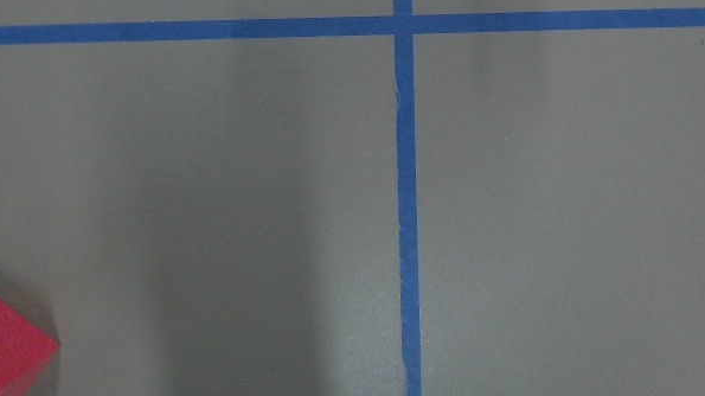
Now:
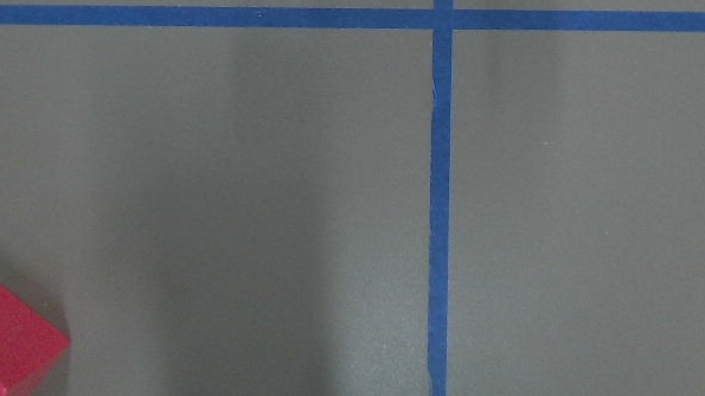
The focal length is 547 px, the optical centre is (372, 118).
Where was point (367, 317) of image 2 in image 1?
[343, 311]
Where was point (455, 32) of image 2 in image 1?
[416, 36]
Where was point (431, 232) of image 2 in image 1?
[401, 228]
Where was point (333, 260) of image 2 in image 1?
[308, 257]
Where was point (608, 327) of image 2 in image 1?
[573, 312]
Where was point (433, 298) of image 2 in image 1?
[404, 290]
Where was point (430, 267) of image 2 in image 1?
[401, 260]
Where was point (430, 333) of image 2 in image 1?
[404, 324]
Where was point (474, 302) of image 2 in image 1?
[444, 293]
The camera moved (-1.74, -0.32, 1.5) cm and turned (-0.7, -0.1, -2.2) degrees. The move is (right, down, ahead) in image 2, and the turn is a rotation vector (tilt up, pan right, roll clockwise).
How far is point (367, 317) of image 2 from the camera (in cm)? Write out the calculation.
Match in image 1: (343, 311)
Lens distortion: small
Without the rotation = (343, 311) rotated by (0.7, 0.1, 2.2) degrees = (337, 302)
Parallax in x = 337 - 367 = -30 px
Pixels from centre = 337 - 372 = -35 px
Depth = (focal length * move right - pixels from centre * move ahead) / parallax = (547 * (-1.74) - (-35) * 1.5) / (-30) = (-951.78 - (-52.5)) / (-30) = -899.28 / (-30) = 30.0 cm
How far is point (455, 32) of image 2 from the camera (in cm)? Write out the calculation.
Match in image 1: (416, 36)
Lens distortion: small
Without the rotation = (416, 36) rotated by (0.7, 0.1, 2.2) degrees = (420, 31)
Parallax in x = 420 - 455 = -35 px
Pixels from centre = 420 - 372 = 48 px
Depth = (focal length * move right - pixels from centre * move ahead) / parallax = (547 * (-1.74) - 48 * 1.5) / (-35) = (-951.78 - 72) / (-35) = -1023.78 / (-35) = 29.3 cm
